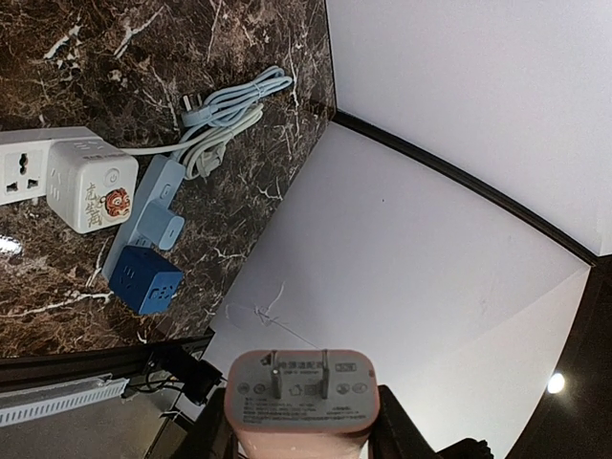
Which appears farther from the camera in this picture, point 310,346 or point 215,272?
point 310,346

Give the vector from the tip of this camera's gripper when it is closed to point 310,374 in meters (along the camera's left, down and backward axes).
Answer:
(-0.001, -0.015, 0.009)

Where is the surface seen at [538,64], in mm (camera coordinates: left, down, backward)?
(-398, -274, -392)

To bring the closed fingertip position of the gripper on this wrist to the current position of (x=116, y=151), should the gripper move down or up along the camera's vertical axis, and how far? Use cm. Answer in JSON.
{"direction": "up", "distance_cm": 11.5}

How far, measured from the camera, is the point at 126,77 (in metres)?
0.265

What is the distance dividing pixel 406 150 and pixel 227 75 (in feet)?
2.099

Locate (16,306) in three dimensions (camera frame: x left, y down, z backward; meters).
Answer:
(0.296, 0.080, -0.250)

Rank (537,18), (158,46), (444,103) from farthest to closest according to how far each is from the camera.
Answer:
(444,103) > (537,18) > (158,46)

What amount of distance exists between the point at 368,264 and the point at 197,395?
21.07 inches

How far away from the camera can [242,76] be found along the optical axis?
433 mm

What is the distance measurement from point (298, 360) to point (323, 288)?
789 mm

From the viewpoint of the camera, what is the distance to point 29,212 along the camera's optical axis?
232mm

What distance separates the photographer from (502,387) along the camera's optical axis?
2.353 ft

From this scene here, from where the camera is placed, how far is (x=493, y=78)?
48.8 cm

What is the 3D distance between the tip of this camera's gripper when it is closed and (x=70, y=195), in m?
0.209

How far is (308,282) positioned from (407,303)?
0.893 feet

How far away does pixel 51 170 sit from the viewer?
202mm

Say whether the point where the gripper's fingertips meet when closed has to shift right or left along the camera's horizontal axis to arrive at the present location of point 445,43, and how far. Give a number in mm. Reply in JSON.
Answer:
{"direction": "right", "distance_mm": 262}

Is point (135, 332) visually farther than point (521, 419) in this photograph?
No

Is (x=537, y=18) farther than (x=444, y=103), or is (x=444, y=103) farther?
(x=444, y=103)

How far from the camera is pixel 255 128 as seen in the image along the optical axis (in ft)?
1.788

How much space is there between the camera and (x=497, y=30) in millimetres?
387

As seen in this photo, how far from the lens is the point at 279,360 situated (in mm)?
85

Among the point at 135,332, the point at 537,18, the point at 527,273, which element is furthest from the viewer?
the point at 527,273

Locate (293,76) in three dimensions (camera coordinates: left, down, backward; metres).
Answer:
(0.009, -0.284, -0.563)

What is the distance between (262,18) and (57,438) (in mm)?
746

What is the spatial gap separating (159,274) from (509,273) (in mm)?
875
